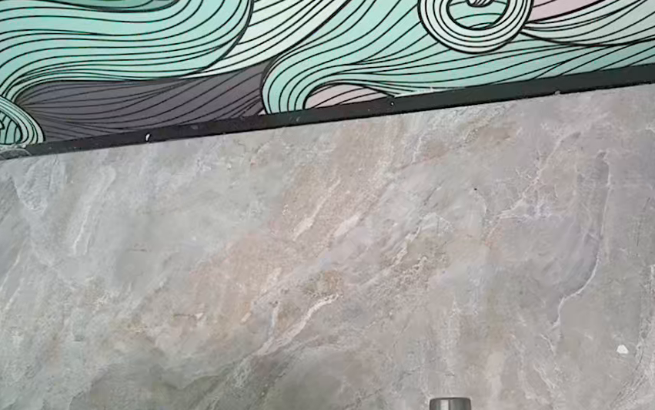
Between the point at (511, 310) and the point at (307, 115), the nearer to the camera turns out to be the point at (511, 310).
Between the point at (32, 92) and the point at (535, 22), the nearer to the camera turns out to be the point at (535, 22).
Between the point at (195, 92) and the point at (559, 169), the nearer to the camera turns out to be the point at (559, 169).
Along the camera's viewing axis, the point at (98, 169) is 73.4 cm out.
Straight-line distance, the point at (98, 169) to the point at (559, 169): 56.7 cm.
